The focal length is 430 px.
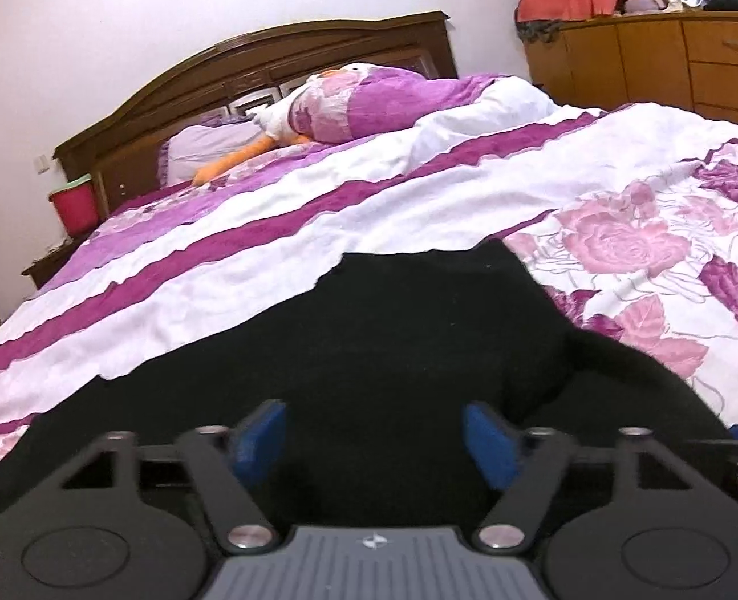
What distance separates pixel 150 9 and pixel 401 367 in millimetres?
2308

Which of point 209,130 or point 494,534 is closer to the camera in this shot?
point 494,534

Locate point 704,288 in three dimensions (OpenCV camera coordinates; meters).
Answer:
(0.214, -0.009, 0.212)

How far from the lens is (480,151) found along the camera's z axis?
1.851 feet

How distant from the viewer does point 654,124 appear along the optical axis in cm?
49.3

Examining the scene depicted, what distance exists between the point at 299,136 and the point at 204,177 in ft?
1.309

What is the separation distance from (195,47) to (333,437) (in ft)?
7.182

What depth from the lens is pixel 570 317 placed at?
9.40 inches

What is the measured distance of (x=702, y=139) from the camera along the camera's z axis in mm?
449

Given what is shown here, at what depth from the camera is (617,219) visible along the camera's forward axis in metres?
0.314

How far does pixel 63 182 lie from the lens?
1796 millimetres

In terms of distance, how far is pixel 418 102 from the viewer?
0.950m

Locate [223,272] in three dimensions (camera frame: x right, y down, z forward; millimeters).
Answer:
(-155, -30, 437)

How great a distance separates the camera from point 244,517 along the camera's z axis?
6.4cm

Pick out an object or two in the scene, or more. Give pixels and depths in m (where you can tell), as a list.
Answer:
- red bin [73,206]: 1.663 m
- cluttered wooden dresser [692,67]: 1.075 m
- orange-limbed plush toy [241,158]
- black garment [378,340]: 0.262 m
- floral bedspread [663,238]: 0.277 m
- dark wooden headboard [264,61]: 1.811 m

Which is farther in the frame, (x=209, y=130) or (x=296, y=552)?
(x=209, y=130)

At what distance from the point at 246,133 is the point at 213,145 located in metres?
0.161

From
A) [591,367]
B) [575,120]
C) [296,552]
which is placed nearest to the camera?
[296,552]
